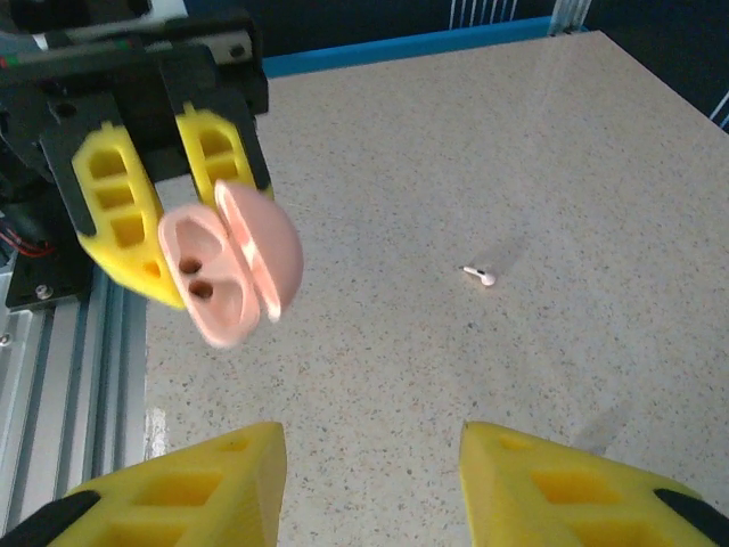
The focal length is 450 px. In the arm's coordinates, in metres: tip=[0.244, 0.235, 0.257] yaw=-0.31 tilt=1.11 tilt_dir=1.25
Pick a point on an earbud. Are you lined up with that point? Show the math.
Earbud: at (482, 276)
Where the gripper would land if it went straight down: below the picture
Gap right in the picture: about 0.108 m
Gap up in the picture: about 0.225 m
Picture right, in the arm's axes = (cos(yaw), sin(yaw)) = (cos(-0.31), sin(-0.31)) = (0.952, -0.305)
Picture up, in the arm's axes = (-sin(yaw), cos(yaw)) = (0.305, 0.952)
Move = gap right * picture right + gap up * picture up = 0.108 * (0.952, -0.305) + 0.225 * (0.305, 0.952) = (0.171, 0.181) m
Goal = tip + move = (0.244, 0.235) + (0.171, 0.181) = (0.415, 0.416) m
Distance to move = sqrt(0.171^2 + 0.181^2) = 0.249 m
Lined up (within 0.02 m)? 0.249 >= 0.02, so no
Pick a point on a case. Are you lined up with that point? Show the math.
Case: at (218, 274)
Where the gripper would land if it went straight down: below the picture
Gap right in the picture: about -0.049 m
Gap up in the picture: about 0.059 m
Picture right, in the arm's axes = (cos(yaw), sin(yaw)) = (cos(-0.31), sin(-0.31)) = (0.952, -0.305)
Picture up, in the arm's axes = (-sin(yaw), cos(yaw)) = (0.305, 0.952)
Move = gap right * picture right + gap up * picture up = -0.049 * (0.952, -0.305) + 0.059 * (0.305, 0.952) = (-0.029, 0.071) m
Goal = tip + move = (0.244, 0.235) + (-0.029, 0.071) = (0.215, 0.306) m
Distance to move = sqrt((-0.029)^2 + 0.071^2) = 0.077 m
Lined up (within 0.02 m)? 0.077 >= 0.02, so no
